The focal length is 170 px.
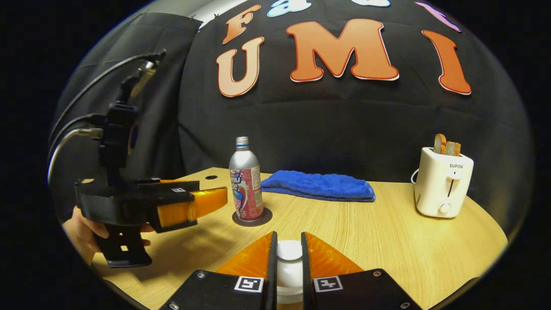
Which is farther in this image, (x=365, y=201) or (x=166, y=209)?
(x=365, y=201)

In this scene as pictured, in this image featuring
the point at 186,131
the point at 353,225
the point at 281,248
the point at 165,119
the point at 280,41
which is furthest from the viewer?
the point at 186,131

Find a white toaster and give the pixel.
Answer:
(442, 187)

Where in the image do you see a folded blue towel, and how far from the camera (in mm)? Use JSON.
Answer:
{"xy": [316, 185], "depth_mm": 473}

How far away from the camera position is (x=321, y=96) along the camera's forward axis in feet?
1.679

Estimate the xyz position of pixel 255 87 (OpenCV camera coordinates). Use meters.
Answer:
(-0.087, -0.317, 0.623)

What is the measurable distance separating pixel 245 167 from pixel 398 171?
1.672 feet

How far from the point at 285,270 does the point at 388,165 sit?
0.537 m

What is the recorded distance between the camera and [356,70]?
1.376ft

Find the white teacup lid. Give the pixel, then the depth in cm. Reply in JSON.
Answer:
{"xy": [290, 264], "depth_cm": 9.8}

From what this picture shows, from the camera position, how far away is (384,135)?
1.447 feet

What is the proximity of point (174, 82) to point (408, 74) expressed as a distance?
1.172m

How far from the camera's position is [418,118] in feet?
1.166

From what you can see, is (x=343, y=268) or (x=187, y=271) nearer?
(x=343, y=268)

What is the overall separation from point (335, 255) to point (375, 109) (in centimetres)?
50.1

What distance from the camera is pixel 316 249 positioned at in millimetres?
109

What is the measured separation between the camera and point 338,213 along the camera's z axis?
35.1 centimetres

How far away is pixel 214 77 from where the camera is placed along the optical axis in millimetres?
729

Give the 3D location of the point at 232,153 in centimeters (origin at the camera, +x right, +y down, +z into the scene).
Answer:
(-20.4, -1.0, 76.0)

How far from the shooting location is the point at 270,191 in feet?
1.693
